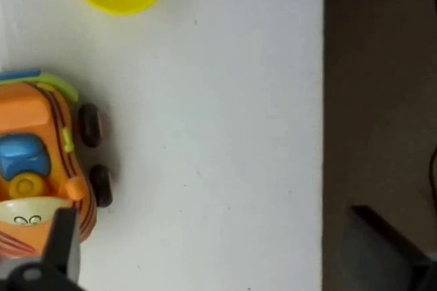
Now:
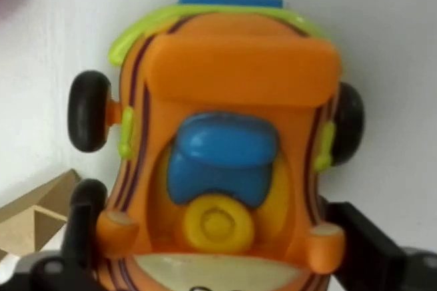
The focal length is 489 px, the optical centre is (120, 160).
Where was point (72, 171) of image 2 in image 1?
out of view
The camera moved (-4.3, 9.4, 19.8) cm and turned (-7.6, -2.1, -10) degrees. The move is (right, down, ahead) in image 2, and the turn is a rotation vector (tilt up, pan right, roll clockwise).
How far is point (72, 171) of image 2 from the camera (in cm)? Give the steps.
In image 1: out of view, so can't triangulate
Depth ~ 21.5 cm
